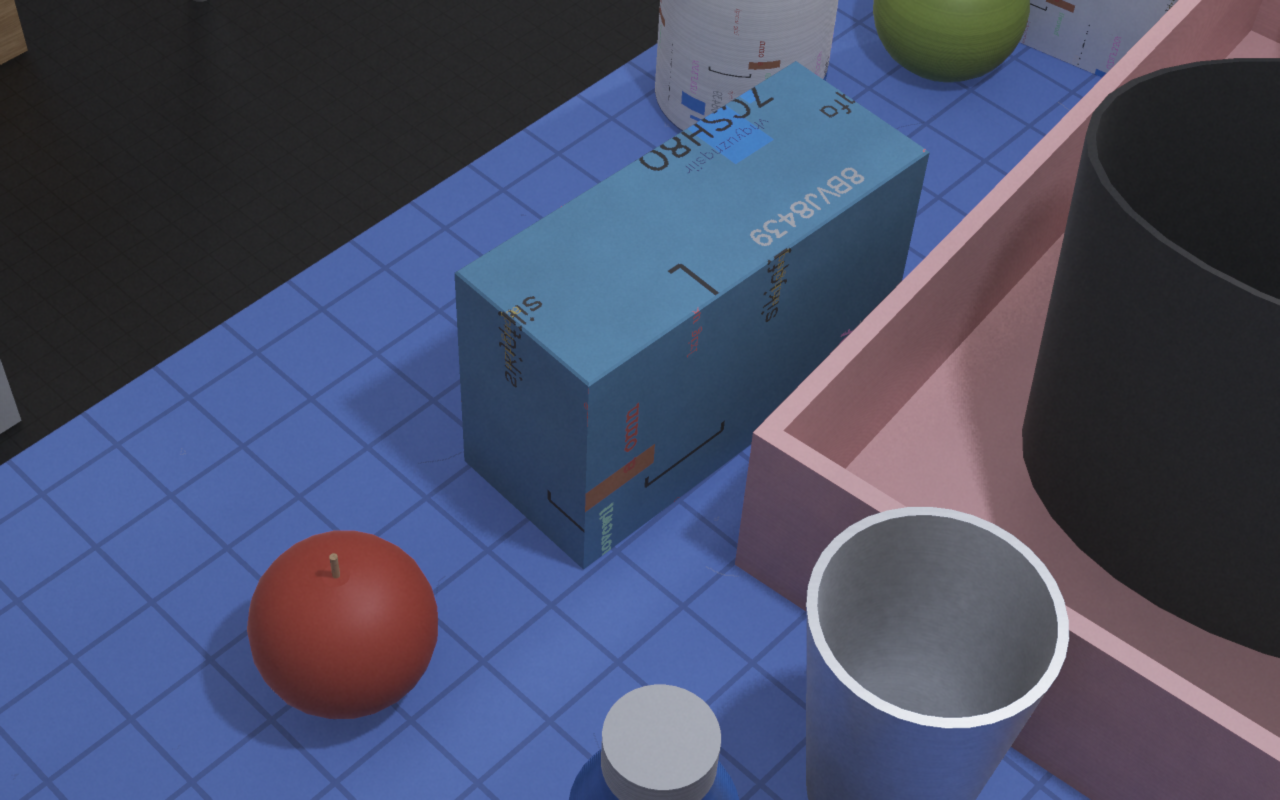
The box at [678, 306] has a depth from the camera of sixty centimetres.
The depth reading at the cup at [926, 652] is fifty-nine centimetres.
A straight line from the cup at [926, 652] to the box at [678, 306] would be fourteen centimetres long.
